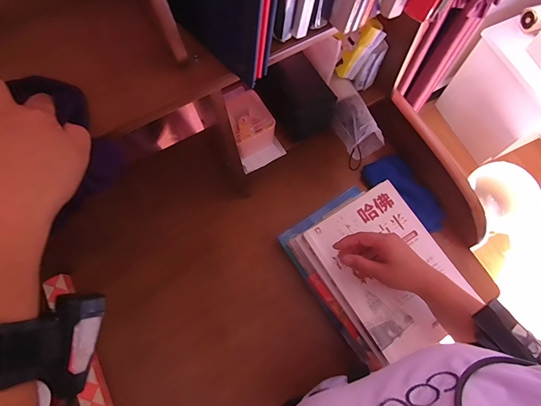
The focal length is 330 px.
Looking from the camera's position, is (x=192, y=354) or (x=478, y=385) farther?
(x=192, y=354)

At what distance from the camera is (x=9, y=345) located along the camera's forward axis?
208 mm

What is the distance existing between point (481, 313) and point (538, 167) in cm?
153.3

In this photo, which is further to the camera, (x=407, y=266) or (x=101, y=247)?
(x=101, y=247)

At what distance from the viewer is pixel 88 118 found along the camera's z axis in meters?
0.322

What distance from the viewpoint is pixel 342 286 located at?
48.8cm

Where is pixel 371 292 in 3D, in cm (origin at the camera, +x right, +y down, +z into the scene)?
(15.1, 13.3, 48.1)

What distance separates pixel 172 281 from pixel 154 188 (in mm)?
206

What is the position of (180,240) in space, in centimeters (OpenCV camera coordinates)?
(-17.8, 7.4, 67.9)

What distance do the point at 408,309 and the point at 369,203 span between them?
17.1cm

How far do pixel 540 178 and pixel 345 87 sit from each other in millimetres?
1465

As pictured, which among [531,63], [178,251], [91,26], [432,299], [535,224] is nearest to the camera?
[91,26]

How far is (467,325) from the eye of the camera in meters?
0.388

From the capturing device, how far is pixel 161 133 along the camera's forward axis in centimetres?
75.2

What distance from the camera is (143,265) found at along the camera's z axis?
0.657 m

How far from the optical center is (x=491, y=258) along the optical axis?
132.1cm

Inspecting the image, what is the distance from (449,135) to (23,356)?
172.0 centimetres

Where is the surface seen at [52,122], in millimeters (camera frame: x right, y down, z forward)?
(-170, -63, 275)

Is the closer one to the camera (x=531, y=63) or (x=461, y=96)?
(x=531, y=63)

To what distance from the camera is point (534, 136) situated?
52.12 inches

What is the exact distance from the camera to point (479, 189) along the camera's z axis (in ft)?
4.259

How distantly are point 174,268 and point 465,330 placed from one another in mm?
501

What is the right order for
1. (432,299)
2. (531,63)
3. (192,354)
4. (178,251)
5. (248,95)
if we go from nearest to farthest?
1. (432,299)
2. (248,95)
3. (192,354)
4. (178,251)
5. (531,63)
